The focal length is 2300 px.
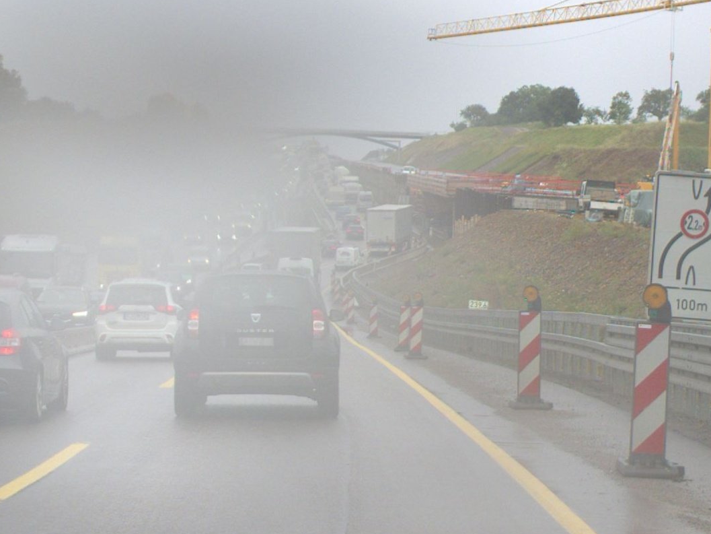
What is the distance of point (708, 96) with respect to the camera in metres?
17.9

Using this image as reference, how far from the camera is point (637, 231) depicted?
18.1 m

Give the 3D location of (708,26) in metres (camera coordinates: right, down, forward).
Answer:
(2.74, -1.85, 17.98)

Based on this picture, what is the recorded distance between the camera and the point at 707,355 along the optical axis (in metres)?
18.0

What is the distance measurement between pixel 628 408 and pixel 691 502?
34.2 inches

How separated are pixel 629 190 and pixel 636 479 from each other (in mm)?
2245

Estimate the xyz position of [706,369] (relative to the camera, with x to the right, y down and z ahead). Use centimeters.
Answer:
(273, 79, 1796)

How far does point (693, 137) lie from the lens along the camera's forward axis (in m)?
18.1

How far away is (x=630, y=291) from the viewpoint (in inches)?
713

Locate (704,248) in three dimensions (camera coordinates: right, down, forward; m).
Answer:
(4.75, -0.24, 31.40)

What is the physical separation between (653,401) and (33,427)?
742 centimetres

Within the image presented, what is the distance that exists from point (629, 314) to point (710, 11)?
2425 mm

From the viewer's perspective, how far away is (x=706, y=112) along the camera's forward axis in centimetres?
1791

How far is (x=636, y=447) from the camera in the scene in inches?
710

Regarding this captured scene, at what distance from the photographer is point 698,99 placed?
18011mm

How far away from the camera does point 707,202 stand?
103ft
